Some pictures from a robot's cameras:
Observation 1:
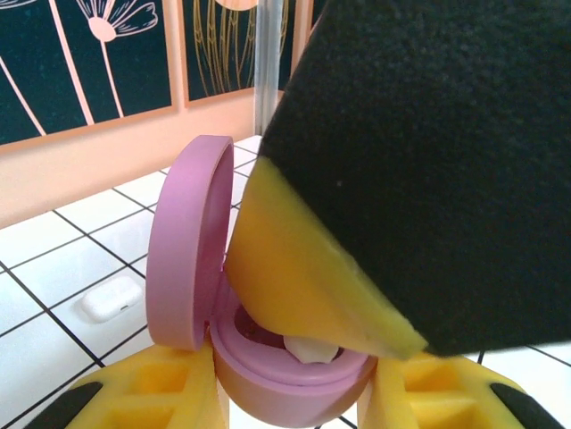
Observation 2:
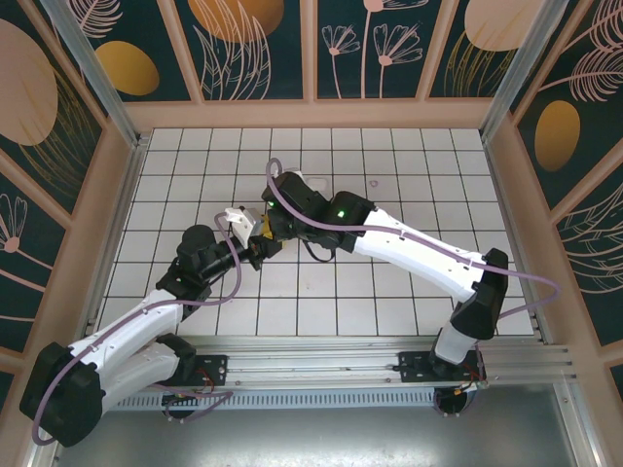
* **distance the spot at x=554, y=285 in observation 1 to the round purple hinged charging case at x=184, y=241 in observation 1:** 0.048 m.
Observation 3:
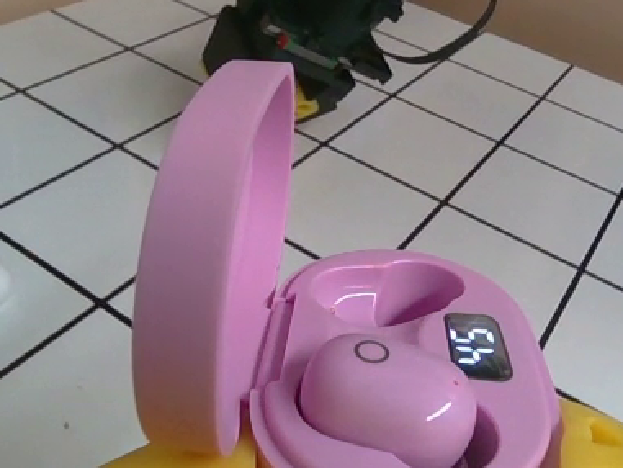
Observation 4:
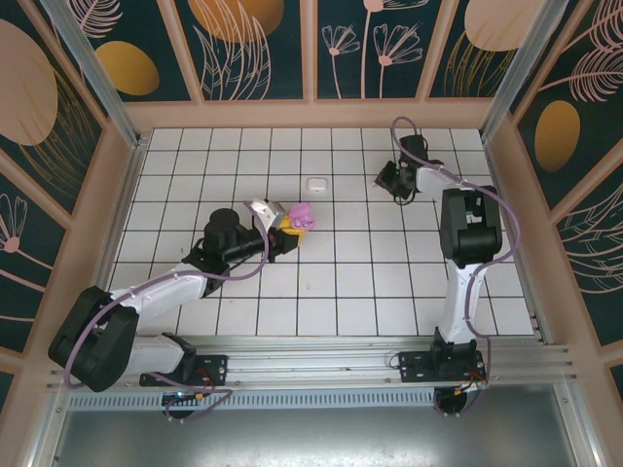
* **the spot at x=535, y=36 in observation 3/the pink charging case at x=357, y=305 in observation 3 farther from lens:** The spot at x=535, y=36 in observation 3.
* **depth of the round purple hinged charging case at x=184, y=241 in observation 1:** 0.056 m.
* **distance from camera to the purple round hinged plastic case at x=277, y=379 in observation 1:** 0.067 m.
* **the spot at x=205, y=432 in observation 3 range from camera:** 0.069 m.
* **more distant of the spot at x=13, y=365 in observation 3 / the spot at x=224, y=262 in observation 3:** The spot at x=13, y=365 in observation 3.
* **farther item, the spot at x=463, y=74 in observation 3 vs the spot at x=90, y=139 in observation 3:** The spot at x=463, y=74 in observation 3.
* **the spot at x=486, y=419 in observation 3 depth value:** 0.077 m.
